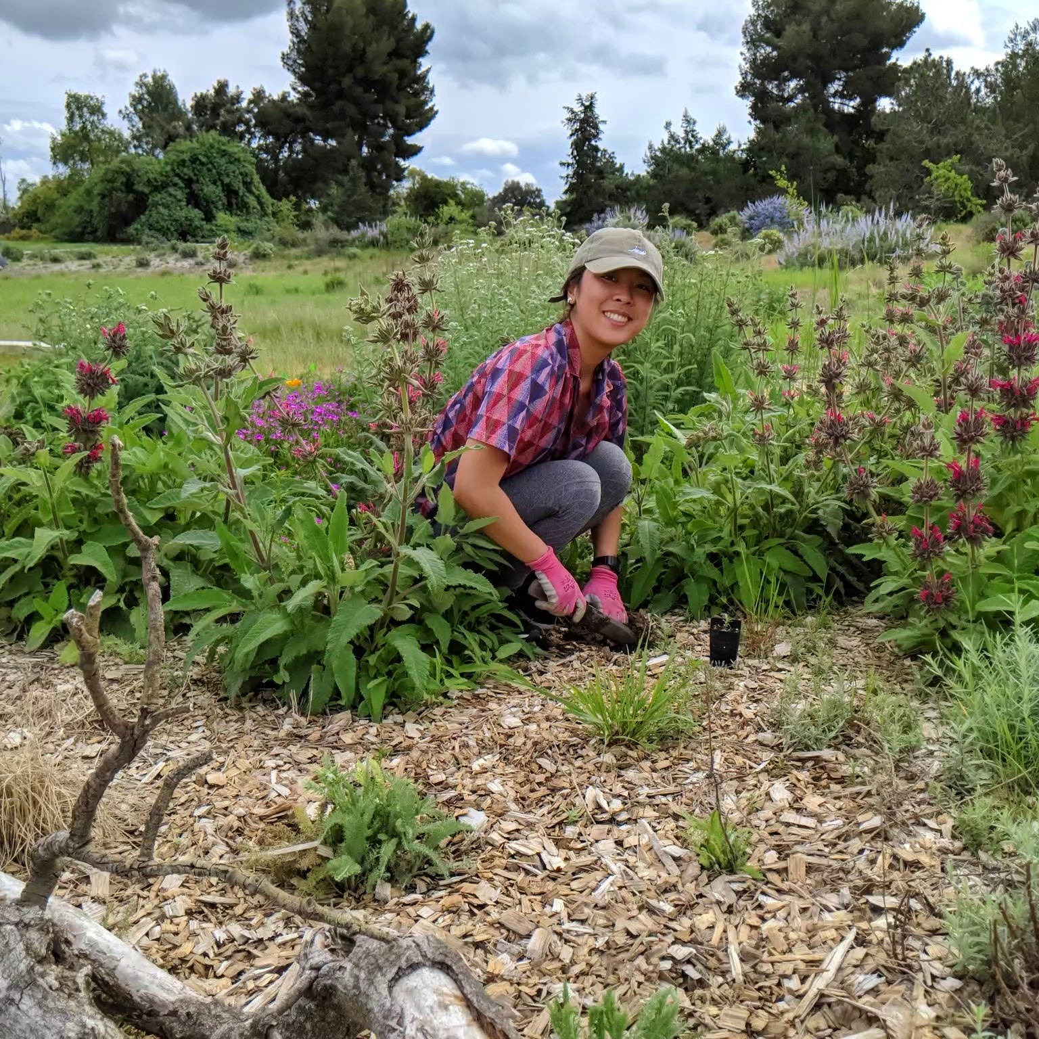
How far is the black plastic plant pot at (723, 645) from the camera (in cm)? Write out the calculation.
Opposite edges: (724, 617), (719, 666)
Actual size ≈ 16.1 cm
Apparent size = √((724 - 719)² + (666 - 617)²) = 49 px
Focal length ≈ 960 px
Distance from the camera = focal length · actual size / apparent size = 960 · 16.1 / 49 = 315.4 cm
